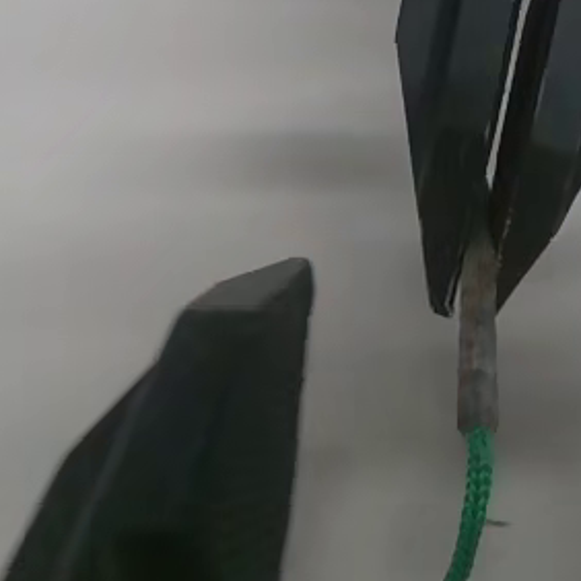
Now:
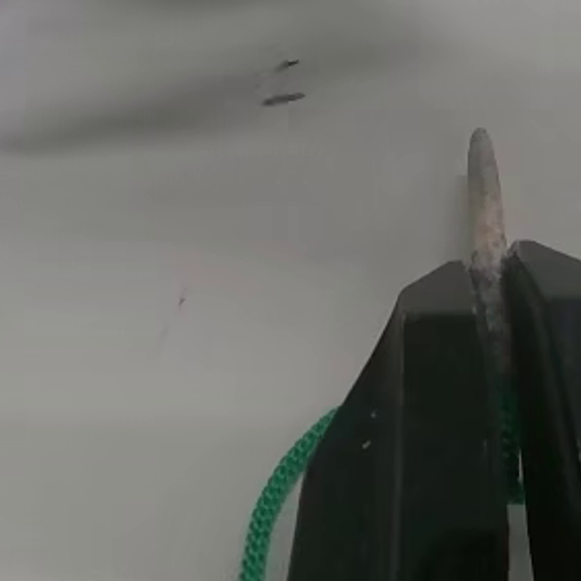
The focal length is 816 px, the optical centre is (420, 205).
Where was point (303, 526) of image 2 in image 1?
on the gripper
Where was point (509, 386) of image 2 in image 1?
on the gripper
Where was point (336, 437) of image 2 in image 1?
on the gripper
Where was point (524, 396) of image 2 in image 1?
on the gripper
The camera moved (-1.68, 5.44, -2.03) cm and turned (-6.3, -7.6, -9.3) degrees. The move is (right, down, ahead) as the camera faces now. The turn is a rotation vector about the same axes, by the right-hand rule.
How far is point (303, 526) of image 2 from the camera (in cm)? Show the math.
Match in image 1: it moves with the camera, so can't triangulate
Estimated depth ≈ 6.2 cm
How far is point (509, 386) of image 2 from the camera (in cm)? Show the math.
Match in image 1: it moves with the camera, so can't triangulate
Estimated depth ≈ 8.3 cm
